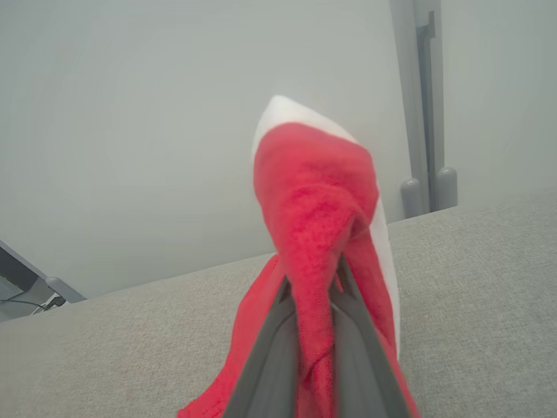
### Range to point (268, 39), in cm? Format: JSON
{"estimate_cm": 44.5}

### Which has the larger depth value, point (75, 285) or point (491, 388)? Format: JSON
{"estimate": "point (75, 285)"}

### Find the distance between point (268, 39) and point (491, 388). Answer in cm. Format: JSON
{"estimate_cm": 48.5}

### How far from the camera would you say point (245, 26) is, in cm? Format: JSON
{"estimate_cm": 44.2}

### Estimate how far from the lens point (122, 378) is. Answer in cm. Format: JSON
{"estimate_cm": 26.4}

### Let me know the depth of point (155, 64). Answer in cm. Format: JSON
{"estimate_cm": 49.0}

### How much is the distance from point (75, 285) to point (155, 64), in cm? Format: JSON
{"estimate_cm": 61.4}

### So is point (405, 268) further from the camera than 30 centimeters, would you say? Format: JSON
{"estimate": false}

